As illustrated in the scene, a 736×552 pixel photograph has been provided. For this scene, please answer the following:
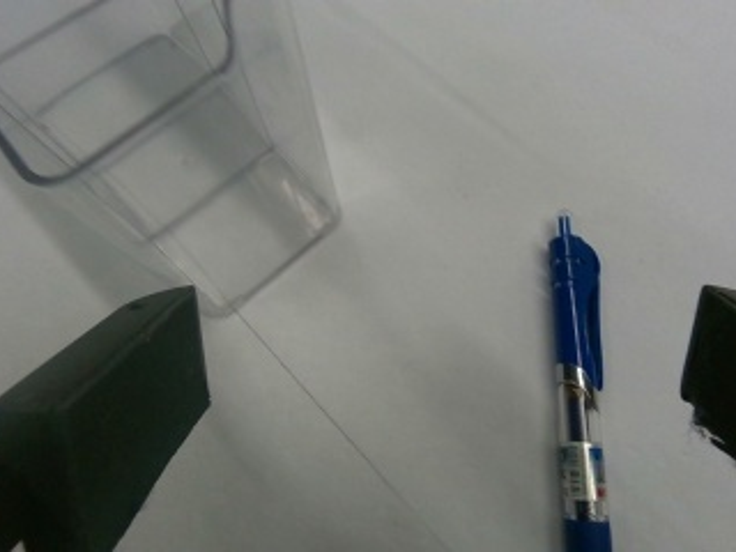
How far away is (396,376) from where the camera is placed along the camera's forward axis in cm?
16.1

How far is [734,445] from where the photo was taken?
7.7cm

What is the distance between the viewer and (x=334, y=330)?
0.551ft

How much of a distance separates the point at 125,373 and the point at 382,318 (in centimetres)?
10.4

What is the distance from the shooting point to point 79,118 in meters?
0.211

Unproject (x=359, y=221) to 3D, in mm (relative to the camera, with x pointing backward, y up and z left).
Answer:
(-182, 20, 3)

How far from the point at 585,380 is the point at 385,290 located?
0.070 m

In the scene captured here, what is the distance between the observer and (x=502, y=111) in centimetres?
19.6

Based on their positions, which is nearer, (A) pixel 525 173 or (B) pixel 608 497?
(B) pixel 608 497

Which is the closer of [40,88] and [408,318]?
[408,318]

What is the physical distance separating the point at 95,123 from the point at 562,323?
19.7cm

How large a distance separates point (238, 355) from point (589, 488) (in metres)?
0.115

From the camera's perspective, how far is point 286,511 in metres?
0.149

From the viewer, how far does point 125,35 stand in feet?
0.744

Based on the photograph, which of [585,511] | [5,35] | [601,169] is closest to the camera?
[585,511]

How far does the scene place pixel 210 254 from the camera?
18.2 cm

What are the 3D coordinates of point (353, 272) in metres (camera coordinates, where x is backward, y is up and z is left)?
(-0.175, 0.001, 0.005)
